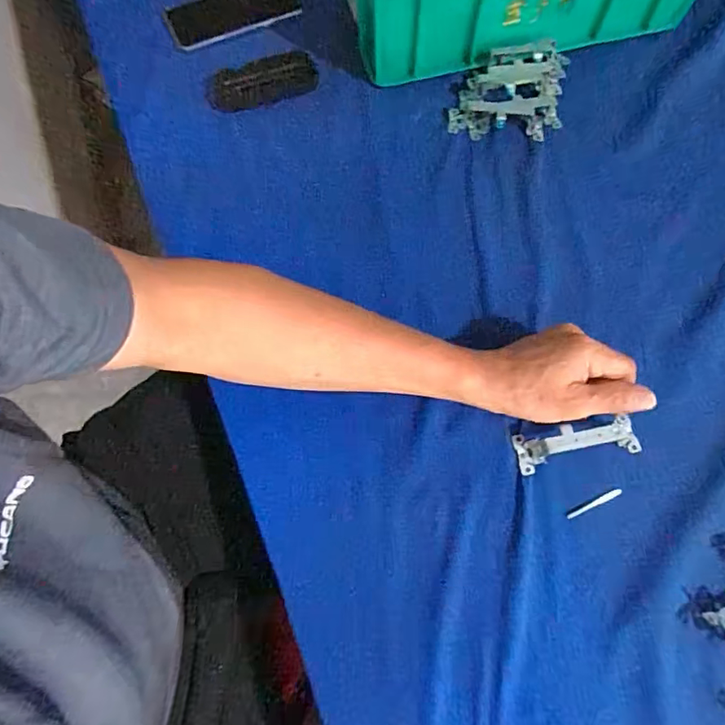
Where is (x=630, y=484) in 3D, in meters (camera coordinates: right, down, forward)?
(0.224, 0.098, 0.433)

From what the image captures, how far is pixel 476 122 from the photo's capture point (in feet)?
1.73

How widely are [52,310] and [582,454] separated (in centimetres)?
39.8

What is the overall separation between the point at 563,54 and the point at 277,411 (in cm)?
52.1

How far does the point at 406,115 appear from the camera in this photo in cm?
54.8

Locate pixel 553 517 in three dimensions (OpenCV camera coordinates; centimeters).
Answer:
(15.6, 12.3, 42.9)

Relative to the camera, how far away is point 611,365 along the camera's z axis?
38.5 centimetres

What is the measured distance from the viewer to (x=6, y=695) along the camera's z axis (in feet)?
0.74

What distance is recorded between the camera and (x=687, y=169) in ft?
1.66

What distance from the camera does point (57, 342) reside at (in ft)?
0.84

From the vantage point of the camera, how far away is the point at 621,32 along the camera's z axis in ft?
1.82

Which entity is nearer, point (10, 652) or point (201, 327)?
point (10, 652)

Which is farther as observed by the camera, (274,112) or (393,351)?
(274,112)

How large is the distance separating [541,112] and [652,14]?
0.20 m

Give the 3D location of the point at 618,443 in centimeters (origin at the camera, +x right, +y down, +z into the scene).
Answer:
(21.9, 6.6, 43.8)

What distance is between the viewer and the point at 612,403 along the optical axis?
1.264 feet

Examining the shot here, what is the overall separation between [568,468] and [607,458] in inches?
1.43

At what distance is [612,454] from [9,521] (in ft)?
1.38

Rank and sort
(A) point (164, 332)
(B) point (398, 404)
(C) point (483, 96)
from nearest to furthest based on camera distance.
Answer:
(A) point (164, 332) → (B) point (398, 404) → (C) point (483, 96)

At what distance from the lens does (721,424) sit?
0.45 metres

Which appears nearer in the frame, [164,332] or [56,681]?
[56,681]

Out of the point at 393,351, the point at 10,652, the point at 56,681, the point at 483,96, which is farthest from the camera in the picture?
the point at 483,96

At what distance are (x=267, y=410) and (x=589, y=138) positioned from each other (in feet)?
1.46
